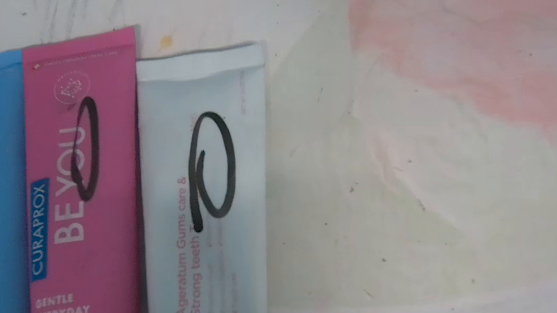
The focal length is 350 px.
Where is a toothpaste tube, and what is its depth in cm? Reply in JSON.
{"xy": [78, 74], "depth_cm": 12.5}
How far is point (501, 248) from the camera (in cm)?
11.8
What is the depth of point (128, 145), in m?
0.12
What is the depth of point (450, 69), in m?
0.13
